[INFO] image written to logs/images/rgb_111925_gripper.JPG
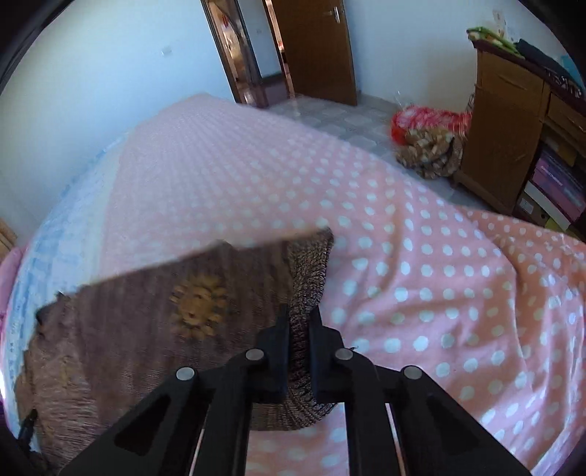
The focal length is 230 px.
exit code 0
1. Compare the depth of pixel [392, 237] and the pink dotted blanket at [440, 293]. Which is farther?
Pixel [392, 237]
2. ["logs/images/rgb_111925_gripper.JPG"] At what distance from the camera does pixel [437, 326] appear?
11.6 centimetres
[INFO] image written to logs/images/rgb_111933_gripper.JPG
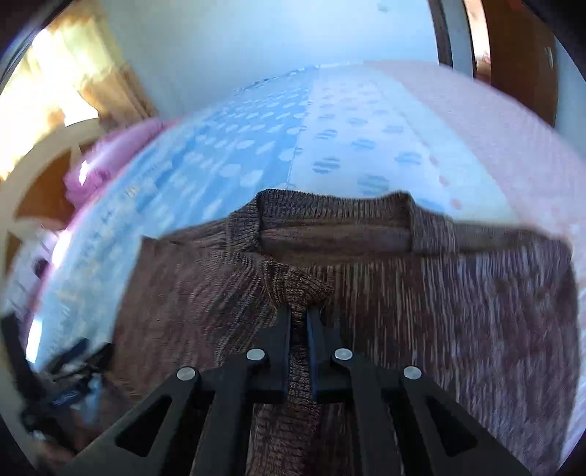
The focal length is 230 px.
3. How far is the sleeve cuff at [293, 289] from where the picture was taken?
12.4 centimetres
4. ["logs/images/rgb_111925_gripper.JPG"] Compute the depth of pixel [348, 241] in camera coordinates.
16.6 centimetres
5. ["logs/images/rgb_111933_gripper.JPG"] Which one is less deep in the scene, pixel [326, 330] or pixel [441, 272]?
Pixel [326, 330]
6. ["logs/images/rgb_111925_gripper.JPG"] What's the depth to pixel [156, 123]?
60.6 centimetres
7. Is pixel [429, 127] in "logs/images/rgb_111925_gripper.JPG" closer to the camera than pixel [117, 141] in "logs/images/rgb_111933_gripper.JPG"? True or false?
False
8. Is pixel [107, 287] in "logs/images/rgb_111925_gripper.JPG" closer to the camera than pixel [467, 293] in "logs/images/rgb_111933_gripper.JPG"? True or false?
False
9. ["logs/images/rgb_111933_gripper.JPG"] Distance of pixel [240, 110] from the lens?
51.0 centimetres
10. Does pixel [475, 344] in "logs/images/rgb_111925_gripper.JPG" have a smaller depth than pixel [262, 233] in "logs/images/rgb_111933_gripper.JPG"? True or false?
True
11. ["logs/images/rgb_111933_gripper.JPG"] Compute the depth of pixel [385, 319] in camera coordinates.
11.6 centimetres
